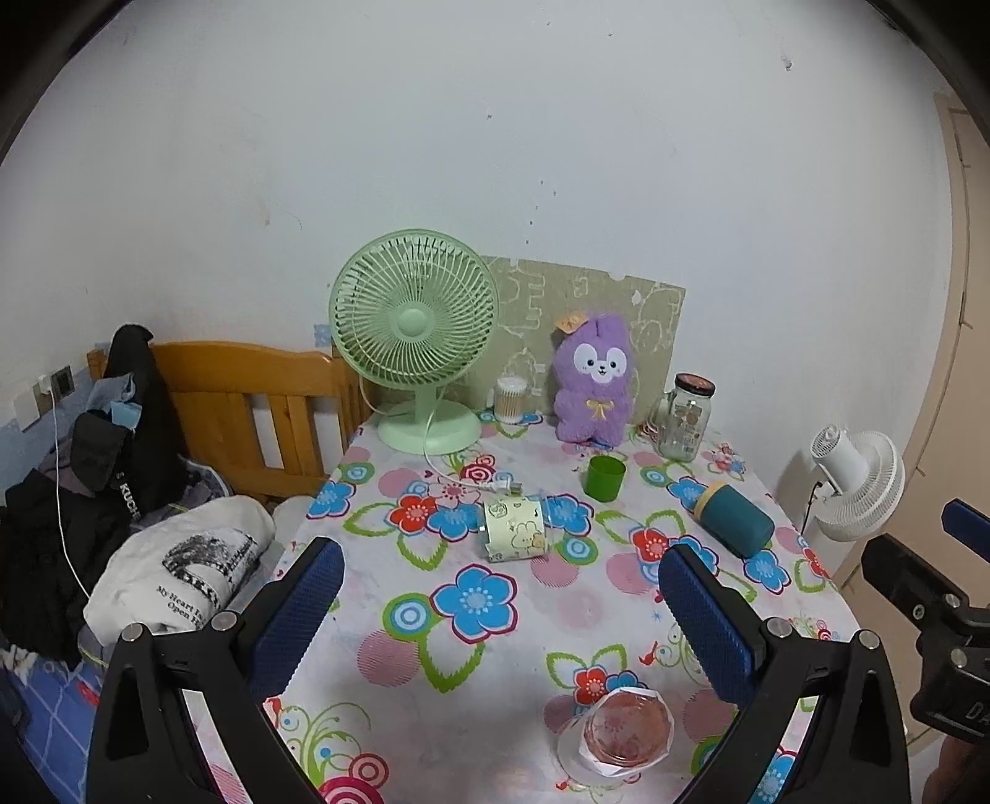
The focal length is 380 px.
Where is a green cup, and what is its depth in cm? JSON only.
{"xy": [603, 481], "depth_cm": 49.1}
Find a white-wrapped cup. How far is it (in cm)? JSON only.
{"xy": [624, 735], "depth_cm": 22.3}
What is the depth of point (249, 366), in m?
0.643
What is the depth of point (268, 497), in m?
0.807
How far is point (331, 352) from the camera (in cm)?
66.6
